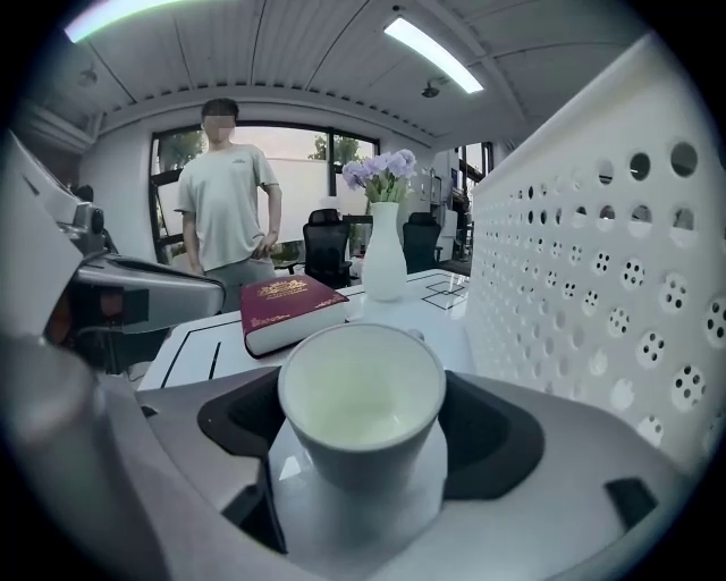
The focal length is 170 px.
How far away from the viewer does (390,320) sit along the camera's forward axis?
30.0cm

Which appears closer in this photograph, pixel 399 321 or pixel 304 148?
pixel 399 321

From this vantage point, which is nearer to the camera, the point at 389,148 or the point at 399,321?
the point at 399,321

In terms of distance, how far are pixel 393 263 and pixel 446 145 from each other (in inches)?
156.47

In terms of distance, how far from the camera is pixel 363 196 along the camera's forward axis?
2.901 m

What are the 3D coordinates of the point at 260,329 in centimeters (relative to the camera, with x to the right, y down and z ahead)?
(-13.0, 5.2, 19.4)

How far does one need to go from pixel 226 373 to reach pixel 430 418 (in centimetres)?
24.0

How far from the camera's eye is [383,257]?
344 millimetres

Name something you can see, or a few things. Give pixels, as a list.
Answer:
- white cup [361,392]

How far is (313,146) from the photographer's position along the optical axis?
6.968ft

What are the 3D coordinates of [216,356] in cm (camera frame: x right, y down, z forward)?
(-21.5, 10.0, 19.4)

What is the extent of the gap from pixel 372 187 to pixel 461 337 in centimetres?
30.9

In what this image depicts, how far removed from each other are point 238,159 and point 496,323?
1.155 metres

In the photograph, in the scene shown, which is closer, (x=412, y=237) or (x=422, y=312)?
(x=422, y=312)

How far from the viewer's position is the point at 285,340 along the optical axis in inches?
8.67

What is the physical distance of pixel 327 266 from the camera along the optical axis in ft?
5.739

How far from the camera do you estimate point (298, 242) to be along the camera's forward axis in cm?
260.4

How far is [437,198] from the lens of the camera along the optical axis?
2730 millimetres
